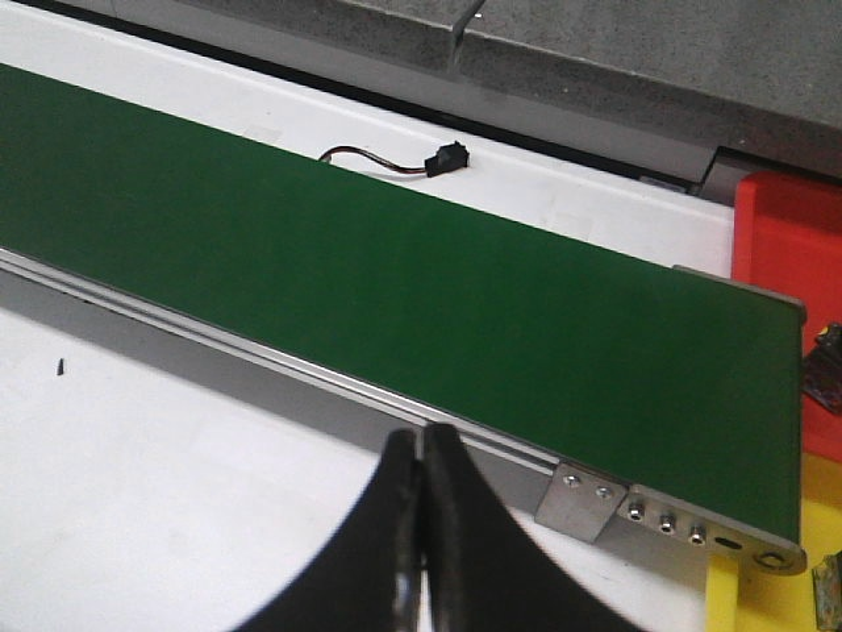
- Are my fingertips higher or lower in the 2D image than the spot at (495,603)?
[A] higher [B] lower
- A
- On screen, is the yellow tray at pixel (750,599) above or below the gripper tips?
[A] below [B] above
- A
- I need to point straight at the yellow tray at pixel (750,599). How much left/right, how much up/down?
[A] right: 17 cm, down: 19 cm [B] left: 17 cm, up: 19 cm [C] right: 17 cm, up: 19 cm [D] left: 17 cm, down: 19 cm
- A
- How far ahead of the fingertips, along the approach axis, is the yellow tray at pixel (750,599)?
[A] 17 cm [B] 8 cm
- A
